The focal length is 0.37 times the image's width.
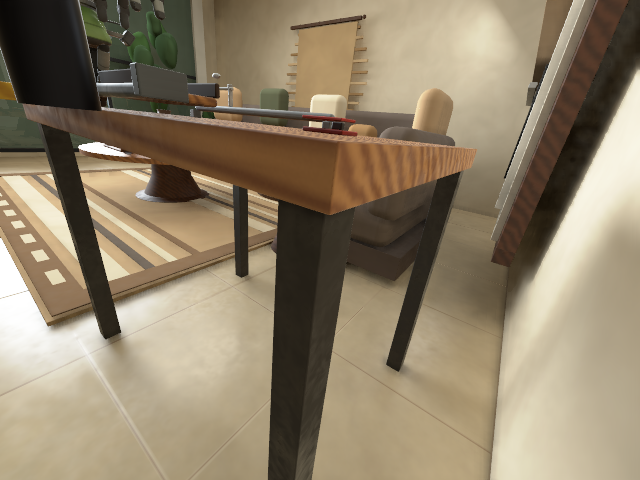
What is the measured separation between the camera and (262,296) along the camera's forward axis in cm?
130.8

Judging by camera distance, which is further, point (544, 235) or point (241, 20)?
point (241, 20)

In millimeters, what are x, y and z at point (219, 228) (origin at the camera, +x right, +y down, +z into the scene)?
(-780, -89, 1997)

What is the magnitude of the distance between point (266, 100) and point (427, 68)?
7.075 ft

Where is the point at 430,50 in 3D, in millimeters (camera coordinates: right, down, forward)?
(1383, -2372, 3223)

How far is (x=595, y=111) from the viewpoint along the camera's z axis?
110.4 cm

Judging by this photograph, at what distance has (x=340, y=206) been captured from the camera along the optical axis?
190 mm

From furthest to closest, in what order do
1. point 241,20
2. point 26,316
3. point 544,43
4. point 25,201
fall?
point 241,20 → point 25,201 → point 544,43 → point 26,316

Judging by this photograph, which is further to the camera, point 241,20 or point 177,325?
point 241,20

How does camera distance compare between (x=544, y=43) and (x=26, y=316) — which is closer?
(x=26, y=316)

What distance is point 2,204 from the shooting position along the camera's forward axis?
197.5 cm

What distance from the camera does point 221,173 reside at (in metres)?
0.24

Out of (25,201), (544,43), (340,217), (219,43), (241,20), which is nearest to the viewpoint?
(340,217)

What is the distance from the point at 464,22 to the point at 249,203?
3214mm

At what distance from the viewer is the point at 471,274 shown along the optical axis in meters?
1.77

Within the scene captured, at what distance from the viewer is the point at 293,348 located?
0.898ft

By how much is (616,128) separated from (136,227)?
97.23 inches

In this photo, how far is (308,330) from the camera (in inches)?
9.90

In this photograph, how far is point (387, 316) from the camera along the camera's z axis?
1263 mm

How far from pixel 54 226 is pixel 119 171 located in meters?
2.09

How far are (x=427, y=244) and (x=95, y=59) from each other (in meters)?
0.93

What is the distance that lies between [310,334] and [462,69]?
394.1 centimetres

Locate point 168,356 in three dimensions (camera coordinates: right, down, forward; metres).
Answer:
(-0.548, 0.421, 0.930)
